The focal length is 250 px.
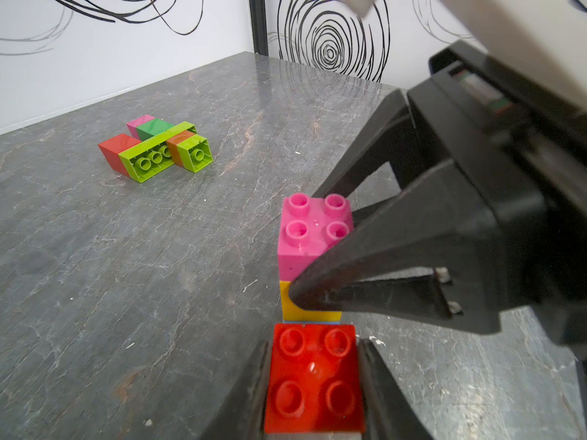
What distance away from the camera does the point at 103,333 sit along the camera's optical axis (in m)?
0.197

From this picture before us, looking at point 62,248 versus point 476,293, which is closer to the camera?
point 476,293

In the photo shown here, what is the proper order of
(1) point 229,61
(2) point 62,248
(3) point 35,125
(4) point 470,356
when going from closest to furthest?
1. (4) point 470,356
2. (2) point 62,248
3. (3) point 35,125
4. (1) point 229,61

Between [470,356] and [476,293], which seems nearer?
[476,293]

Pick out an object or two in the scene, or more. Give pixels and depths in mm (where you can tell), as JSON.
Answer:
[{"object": "red brick", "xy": [312, 381], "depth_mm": 83}, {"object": "yellow brick", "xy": [302, 315]}]

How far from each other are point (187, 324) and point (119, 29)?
0.529 meters

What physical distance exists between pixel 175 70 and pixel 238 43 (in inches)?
8.09

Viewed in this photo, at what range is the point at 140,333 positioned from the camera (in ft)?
0.642

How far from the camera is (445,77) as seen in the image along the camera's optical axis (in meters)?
0.085

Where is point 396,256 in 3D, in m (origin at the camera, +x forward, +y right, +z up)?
(0.068, 0.030, -0.010)

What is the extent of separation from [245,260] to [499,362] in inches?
8.52

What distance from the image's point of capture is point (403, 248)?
0.212ft

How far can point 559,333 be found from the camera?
0.058m

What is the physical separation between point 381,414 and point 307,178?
0.278 meters

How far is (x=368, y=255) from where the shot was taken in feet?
0.239

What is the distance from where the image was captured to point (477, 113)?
67 millimetres

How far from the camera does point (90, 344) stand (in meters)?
0.192

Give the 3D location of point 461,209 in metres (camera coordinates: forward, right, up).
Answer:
(0.054, 0.039, 0.002)
